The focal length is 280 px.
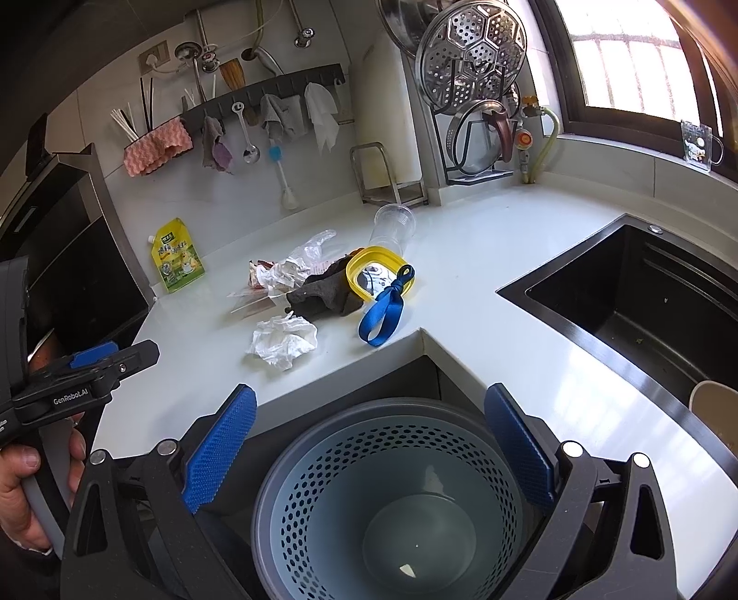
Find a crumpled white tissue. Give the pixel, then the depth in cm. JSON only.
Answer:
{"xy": [284, 340], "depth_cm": 29.7}

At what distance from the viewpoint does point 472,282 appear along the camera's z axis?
1.040 ft

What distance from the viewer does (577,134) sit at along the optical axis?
0.51 meters

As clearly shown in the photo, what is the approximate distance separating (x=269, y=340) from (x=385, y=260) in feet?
0.55

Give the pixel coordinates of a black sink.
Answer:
(646, 300)

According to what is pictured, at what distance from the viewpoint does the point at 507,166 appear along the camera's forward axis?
22.98 inches

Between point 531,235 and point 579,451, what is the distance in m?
0.41

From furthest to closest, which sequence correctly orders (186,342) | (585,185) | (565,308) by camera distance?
(585,185) > (186,342) > (565,308)

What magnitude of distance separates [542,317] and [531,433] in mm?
205

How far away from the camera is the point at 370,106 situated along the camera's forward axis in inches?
20.87

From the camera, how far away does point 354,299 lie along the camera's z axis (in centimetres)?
32.4

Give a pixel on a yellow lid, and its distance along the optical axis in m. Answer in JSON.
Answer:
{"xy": [381, 273], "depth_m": 0.336}

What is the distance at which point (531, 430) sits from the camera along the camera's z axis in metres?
0.08

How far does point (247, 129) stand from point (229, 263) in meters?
0.36

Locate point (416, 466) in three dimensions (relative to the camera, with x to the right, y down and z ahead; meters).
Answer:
(0.063, 0.208, 0.347)

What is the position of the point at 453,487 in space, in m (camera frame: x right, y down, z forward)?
(0.118, 0.246, 0.337)

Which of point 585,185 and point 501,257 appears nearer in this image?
point 501,257

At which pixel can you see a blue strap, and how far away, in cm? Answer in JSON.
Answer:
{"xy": [383, 314], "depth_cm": 27.1}

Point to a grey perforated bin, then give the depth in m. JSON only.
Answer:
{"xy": [392, 499], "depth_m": 0.399}

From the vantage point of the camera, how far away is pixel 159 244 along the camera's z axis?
58.9 cm

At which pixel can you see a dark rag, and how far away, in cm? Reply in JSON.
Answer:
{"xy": [325, 296], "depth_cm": 30.3}

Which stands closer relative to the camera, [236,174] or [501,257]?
[501,257]

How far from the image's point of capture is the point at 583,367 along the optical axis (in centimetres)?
18.1
